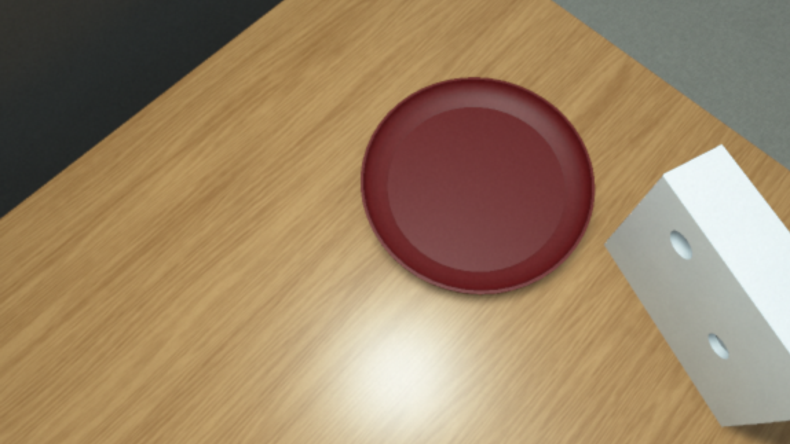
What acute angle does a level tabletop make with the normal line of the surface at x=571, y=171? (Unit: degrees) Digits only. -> 66
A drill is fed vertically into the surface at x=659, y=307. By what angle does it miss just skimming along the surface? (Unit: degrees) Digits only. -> 0
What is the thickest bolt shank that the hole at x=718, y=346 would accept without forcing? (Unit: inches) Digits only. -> 0.7
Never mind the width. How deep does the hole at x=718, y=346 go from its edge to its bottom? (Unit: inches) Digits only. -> 0.2
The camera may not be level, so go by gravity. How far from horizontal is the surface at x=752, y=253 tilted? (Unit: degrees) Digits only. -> 0
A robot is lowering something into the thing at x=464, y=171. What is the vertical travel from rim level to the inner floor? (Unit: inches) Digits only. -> 0.6
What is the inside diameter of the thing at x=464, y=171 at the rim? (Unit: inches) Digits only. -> 7.2
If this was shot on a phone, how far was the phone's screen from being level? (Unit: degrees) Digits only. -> 19
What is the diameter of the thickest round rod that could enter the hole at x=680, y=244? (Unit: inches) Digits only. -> 0.8
